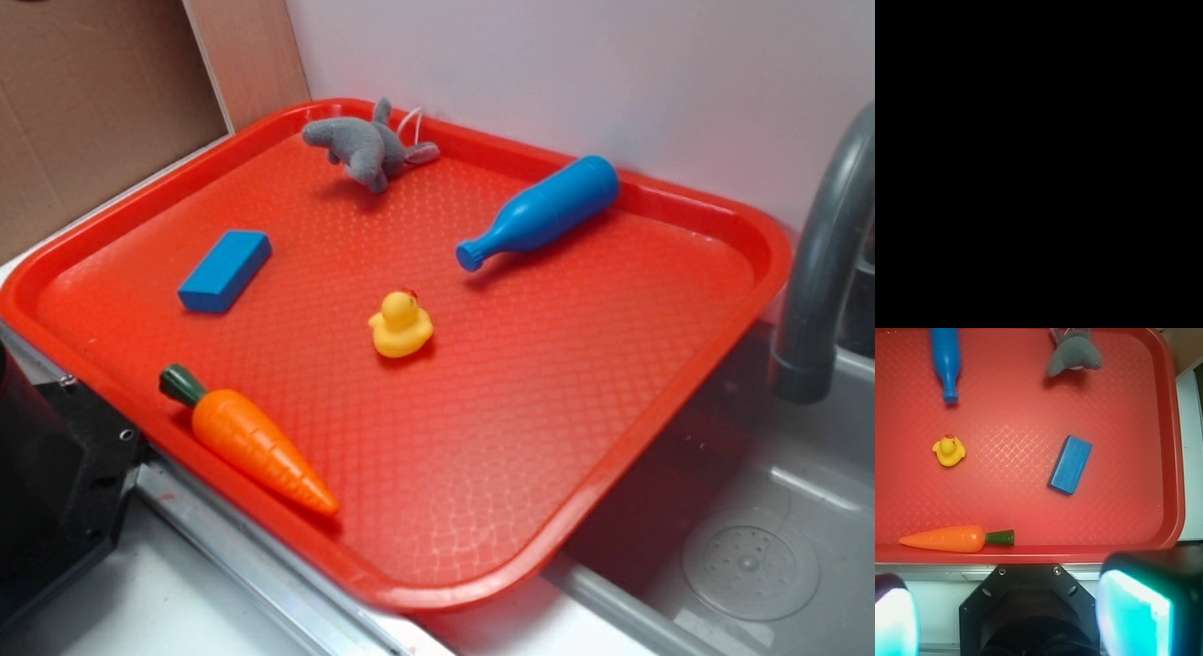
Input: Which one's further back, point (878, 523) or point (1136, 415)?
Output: point (1136, 415)
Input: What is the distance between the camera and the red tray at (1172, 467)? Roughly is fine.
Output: 12 inches
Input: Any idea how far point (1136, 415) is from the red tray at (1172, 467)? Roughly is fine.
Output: 3 inches
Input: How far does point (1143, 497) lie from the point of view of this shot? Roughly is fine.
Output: 12 inches
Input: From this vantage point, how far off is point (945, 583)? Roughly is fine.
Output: 11 inches
